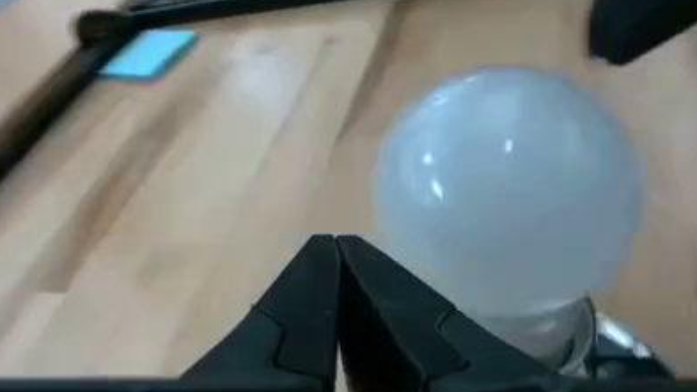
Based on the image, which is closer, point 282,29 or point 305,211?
point 305,211

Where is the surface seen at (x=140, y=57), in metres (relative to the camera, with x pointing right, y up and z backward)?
(-0.203, 0.135, -0.536)

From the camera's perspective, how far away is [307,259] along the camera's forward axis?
0.093 meters

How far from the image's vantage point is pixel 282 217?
337 mm

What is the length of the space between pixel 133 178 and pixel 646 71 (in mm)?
337

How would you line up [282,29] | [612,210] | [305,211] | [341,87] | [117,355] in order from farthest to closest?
1. [282,29]
2. [341,87]
3. [305,211]
4. [117,355]
5. [612,210]

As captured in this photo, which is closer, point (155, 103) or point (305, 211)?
point (305, 211)

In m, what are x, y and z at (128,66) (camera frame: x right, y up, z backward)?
(-0.213, 0.125, -0.530)

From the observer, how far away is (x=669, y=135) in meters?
0.310

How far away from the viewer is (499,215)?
0.391ft

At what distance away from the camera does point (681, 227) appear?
0.888ft

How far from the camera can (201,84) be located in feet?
1.563

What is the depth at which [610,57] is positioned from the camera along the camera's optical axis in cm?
12.6

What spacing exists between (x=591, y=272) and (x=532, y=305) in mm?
13

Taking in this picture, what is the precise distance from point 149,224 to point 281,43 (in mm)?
212

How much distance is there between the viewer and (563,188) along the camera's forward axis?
0.119 m

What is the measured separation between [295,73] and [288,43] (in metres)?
0.054

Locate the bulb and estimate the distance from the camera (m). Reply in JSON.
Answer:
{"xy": [511, 190], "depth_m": 0.119}
